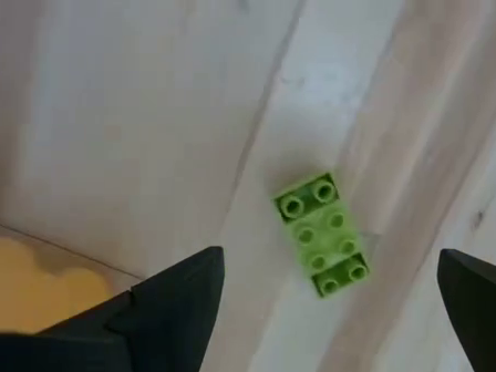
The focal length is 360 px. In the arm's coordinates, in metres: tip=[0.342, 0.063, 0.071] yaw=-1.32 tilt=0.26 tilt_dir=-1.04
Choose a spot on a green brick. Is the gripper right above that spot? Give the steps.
Green brick: at (322, 235)
Spot straight below the gripper: (289, 206)
Gap right in the picture ≈ 0.017 m
Gap up in the picture ≈ -0.016 m
Picture right, in the arm's axes = (cos(yaw), sin(yaw)) = (cos(-1.32), sin(-1.32)) = (0.248, -0.969)
Picture up, in the arm's axes = (-sin(yaw), cos(yaw)) = (0.969, 0.248)
Move = gap right × picture right + gap up × picture up = 0.017 × (0.248, -0.969) + (-0.016) × (0.969, 0.248) = (-0.011, -0.020) m
Target = tip + move = (0.342, 0.063) + (-0.011, -0.020) = (0.331, 0.043) m
Distance to move = √((-0.011)² + (-0.020)²) = 0.023 m
Lined up (within 0.02 m)? 0.023 ≥ 0.02, so no
